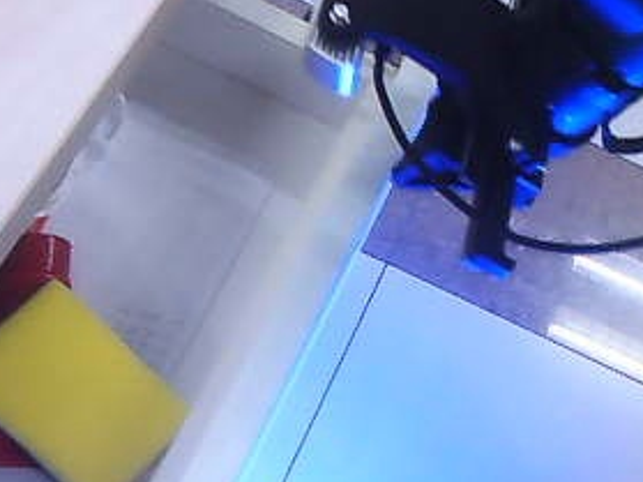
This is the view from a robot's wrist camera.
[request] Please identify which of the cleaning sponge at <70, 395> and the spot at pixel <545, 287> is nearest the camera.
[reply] the cleaning sponge at <70, 395>
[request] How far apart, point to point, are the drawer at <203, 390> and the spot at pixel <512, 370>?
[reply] 0.74 meters
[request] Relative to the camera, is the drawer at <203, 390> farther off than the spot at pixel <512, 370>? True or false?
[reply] false
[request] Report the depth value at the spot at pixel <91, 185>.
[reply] 0.64 meters
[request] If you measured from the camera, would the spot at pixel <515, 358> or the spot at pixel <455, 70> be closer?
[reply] the spot at pixel <455, 70>
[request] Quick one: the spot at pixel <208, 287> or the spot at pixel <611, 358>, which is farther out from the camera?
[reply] the spot at pixel <611, 358>
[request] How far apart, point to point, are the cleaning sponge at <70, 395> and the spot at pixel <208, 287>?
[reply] 0.12 meters
